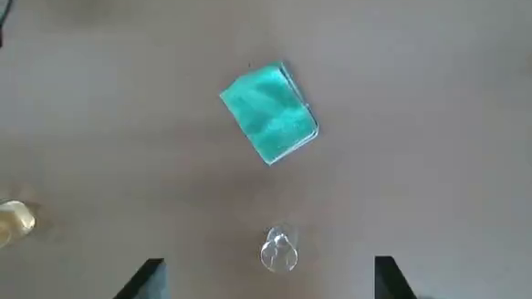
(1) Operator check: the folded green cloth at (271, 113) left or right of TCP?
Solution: Left
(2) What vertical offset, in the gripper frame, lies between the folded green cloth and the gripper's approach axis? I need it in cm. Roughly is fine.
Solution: Up by 4 cm
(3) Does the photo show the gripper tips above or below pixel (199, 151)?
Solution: Below
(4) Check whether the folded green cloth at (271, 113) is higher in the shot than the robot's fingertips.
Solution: Yes
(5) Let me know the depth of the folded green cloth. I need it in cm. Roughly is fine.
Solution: 59 cm
